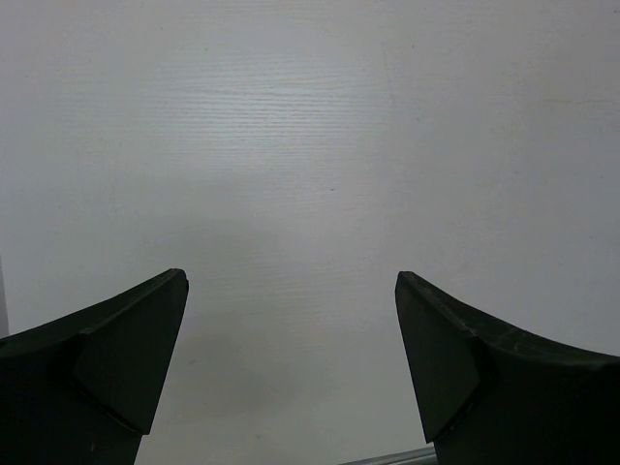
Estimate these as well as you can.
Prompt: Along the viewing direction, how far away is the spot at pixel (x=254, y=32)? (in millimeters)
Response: 354mm

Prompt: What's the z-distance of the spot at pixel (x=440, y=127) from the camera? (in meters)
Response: 0.398m

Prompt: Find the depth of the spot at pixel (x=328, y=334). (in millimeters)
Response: 391mm

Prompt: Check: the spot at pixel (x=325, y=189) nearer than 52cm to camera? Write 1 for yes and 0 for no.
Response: 1

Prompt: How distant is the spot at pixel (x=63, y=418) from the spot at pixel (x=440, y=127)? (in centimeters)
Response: 40.4cm

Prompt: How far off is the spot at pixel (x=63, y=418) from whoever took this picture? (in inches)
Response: 3.0in

